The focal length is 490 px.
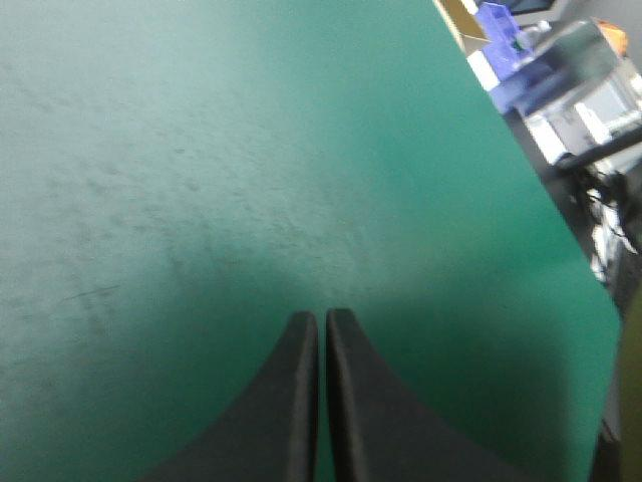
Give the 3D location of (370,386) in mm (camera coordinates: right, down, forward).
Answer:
(9, 28, 82)

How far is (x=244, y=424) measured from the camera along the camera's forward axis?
72 mm

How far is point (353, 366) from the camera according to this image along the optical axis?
8.9 centimetres

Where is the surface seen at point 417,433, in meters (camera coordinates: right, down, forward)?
(0.014, 0.030, 0.069)

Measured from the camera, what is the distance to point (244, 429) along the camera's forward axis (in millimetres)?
70

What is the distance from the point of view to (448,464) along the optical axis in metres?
0.060

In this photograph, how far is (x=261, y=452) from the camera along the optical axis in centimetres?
6.4

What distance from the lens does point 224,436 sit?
6.9 cm

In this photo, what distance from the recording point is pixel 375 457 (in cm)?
6.2

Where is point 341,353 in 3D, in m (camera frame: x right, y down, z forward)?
(0.005, 0.026, 0.093)

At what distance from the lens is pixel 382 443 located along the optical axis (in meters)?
0.066

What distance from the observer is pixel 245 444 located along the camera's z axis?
0.066 metres
